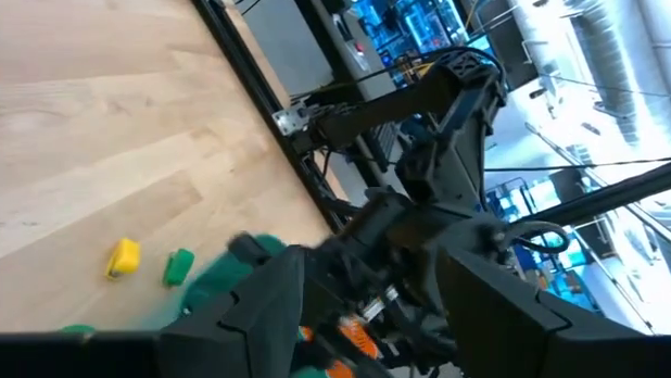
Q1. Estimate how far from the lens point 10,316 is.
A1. The camera is 0.26 meters from point 10,316.

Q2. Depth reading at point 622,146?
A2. Maybe 3.89 meters.

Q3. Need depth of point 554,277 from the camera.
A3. It's roughly 4.65 meters from the lens.

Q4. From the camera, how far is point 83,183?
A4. 0.35 meters from the camera.

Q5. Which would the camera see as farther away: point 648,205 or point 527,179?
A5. It's point 527,179.

